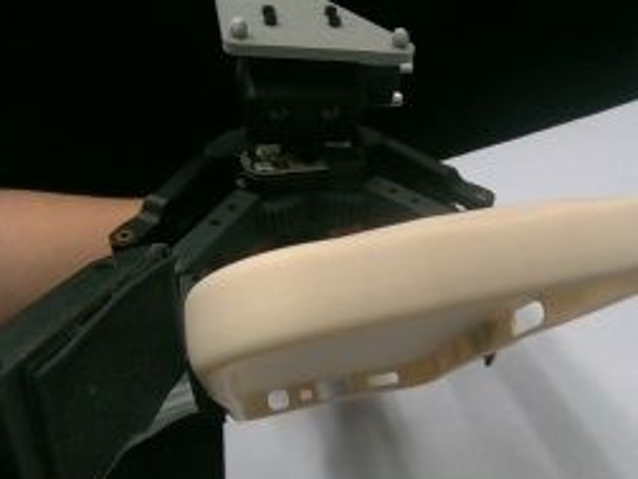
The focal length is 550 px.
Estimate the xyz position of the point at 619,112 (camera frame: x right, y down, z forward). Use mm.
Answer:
(304, -129, 522)

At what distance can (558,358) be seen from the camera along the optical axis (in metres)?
0.265

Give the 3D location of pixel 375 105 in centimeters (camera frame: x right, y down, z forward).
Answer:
(2.1, -4.9, 20.3)

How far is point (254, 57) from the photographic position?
0.193 metres

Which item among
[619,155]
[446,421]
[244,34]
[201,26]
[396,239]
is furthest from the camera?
[201,26]

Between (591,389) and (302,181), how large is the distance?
166 mm

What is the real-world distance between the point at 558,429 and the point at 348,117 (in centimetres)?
16.2

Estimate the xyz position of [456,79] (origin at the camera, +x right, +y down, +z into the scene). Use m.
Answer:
(0.299, -0.346, 1.165)

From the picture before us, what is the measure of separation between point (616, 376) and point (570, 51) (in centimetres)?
118.6

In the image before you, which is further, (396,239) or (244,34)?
(244,34)

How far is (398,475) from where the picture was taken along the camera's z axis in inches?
9.24

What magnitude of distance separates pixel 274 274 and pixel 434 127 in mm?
1185

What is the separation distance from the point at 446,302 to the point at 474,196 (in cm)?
15.0

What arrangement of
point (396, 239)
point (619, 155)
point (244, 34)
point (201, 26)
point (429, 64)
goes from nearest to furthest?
1. point (396, 239)
2. point (244, 34)
3. point (619, 155)
4. point (201, 26)
5. point (429, 64)

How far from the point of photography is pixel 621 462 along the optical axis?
0.207m

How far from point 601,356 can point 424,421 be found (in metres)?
0.096

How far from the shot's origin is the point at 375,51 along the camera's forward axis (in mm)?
179

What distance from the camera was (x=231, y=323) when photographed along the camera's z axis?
0.219 ft

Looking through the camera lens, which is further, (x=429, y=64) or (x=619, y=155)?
(x=429, y=64)

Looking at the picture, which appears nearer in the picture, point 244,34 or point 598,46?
point 244,34

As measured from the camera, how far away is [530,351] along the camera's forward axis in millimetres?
276

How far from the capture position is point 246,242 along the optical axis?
0.195 metres

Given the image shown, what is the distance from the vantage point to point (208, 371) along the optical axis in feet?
0.233
